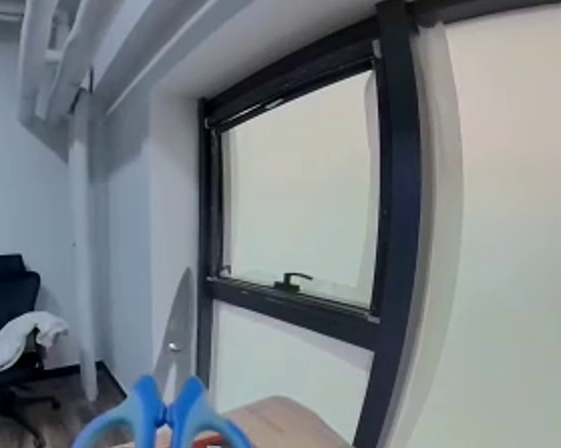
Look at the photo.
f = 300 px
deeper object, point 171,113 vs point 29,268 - point 29,268
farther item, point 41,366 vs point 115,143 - point 115,143
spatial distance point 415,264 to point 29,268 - 2.17 m
